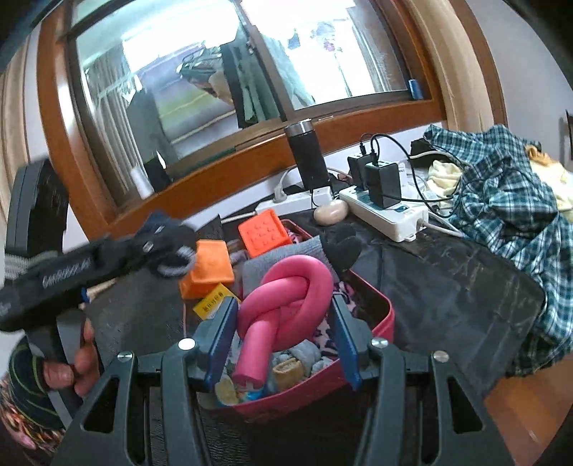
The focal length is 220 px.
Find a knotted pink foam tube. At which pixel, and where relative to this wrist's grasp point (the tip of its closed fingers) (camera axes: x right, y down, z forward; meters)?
[287, 290], offset (0.002, -0.012, -0.013)

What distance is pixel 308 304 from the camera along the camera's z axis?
11.1 cm

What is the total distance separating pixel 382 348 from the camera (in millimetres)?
72

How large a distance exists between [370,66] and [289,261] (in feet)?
3.701

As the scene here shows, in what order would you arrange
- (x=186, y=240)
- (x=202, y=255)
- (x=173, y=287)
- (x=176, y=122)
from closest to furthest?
1. (x=186, y=240)
2. (x=202, y=255)
3. (x=173, y=287)
4. (x=176, y=122)

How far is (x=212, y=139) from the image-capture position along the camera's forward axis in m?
1.542

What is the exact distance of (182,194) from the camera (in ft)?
1.978

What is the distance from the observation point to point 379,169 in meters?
0.278

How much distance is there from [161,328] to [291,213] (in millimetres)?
365

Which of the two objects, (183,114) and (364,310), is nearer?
(364,310)

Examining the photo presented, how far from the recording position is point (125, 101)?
1.210 meters

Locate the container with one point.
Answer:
[387, 315]

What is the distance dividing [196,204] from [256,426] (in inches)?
24.03

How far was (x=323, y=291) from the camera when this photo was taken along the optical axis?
11.2 cm

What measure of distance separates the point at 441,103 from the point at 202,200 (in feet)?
3.869

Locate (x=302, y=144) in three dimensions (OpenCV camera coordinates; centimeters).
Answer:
(4.6, -22.7, 46.1)

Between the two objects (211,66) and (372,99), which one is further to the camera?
(211,66)

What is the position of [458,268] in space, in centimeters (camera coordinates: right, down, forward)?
(21.7, 2.9, 20.3)

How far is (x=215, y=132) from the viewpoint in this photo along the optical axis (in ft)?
5.004
